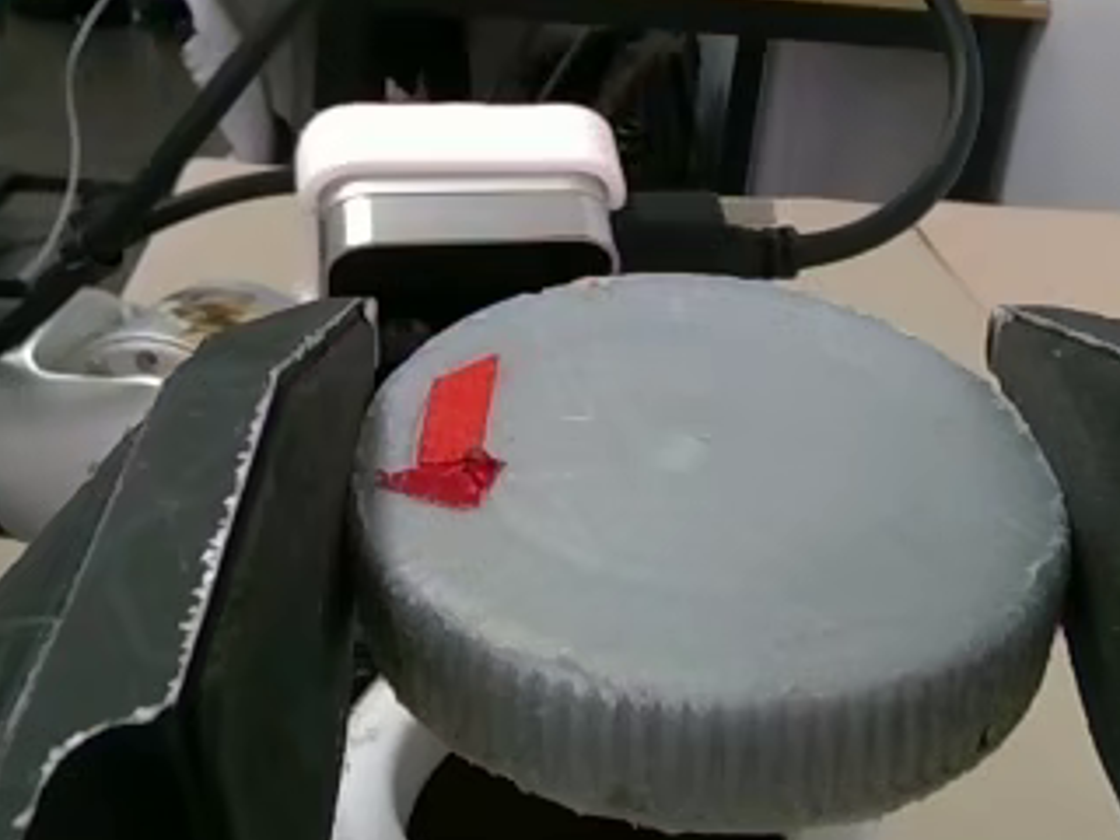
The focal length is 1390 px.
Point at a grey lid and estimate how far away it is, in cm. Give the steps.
Position in the image: (750, 586)
Opposite edges: (363, 538), (1066, 569)
Size in the image = √((1066 − 363)² + (569 − 538)²) = 704 px
Actual size ≈ 4.2 cm
Distance = focal length × actual size ÷ size in the image = 1390 × 4.2 ÷ 704 = 8.3 cm
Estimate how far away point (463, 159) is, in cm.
18.9
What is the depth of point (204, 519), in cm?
6.8
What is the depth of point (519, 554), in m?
0.082
